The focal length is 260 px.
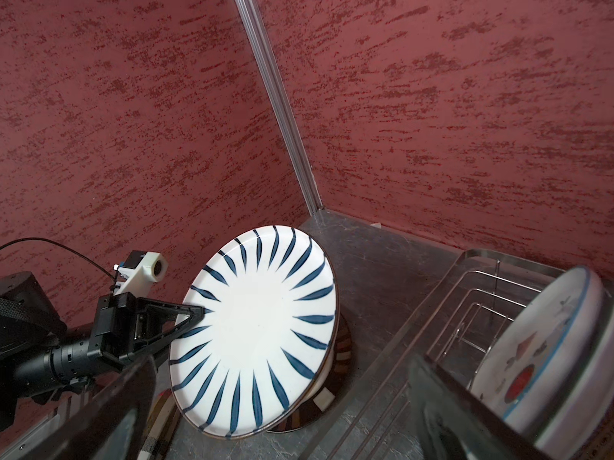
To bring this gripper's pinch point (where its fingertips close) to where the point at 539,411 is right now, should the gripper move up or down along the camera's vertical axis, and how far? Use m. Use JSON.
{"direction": "down", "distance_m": 0.054}

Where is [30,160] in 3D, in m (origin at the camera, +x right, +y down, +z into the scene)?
(-0.493, -0.116, 0.403)

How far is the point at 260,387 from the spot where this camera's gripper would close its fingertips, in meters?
0.16

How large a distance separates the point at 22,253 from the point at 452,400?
670 mm

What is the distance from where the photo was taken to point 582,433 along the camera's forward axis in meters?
0.19

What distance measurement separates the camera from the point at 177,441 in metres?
0.40

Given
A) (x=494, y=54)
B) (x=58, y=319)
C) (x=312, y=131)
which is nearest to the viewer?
(x=58, y=319)

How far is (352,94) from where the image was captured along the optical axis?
1.712 feet

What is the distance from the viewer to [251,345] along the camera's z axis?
10.24 inches

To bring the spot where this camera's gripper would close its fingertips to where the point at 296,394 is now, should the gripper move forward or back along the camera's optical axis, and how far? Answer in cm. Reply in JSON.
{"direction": "forward", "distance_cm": 11.8}

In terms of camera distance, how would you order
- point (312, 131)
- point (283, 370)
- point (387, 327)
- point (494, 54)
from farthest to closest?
1. point (312, 131)
2. point (387, 327)
3. point (494, 54)
4. point (283, 370)

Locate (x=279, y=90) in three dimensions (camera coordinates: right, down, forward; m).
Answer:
(-0.074, -0.340, 0.658)

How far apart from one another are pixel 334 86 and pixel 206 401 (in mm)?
551

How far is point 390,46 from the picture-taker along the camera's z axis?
1.377 feet

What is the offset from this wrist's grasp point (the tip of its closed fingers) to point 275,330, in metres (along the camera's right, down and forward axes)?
(-0.021, 0.046, 0.165)

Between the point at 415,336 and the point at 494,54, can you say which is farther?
the point at 415,336

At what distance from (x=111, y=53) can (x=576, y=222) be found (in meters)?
0.79

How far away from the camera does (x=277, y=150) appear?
728 mm

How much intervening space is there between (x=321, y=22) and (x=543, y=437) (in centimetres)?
57.9

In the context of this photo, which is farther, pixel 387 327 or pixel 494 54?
pixel 387 327

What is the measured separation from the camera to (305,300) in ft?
0.85

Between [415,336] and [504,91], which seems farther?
[415,336]

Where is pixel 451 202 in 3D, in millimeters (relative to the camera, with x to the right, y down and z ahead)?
(262, -48, 511)

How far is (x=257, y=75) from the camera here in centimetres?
63.7

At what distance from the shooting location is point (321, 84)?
56.5cm

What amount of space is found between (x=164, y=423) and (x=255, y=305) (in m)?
0.29

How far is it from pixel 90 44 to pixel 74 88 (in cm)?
8.0
